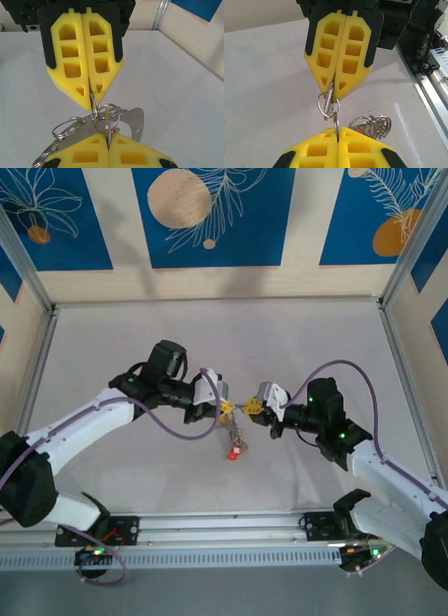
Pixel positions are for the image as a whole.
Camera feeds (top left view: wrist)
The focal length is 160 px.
the spot at [57, 2]/the spot at [150, 11] farther from lens:
The spot at [150, 11].
the spot at [121, 49] depth (from camera):
10.7 cm.
est. distance the spot at [150, 11] to the spot at [83, 157]:
86.0 cm.
the spot at [57, 2] → the spot at [202, 111] length:
43.9 cm.
deeper object, the spot at [202, 111] vs the spot at [97, 80]:
The spot at [202, 111].
the spot at [94, 74] camera distance:
10.3 cm.
the spot at [94, 74] to the spot at [121, 49] straight line:
2.6 cm.
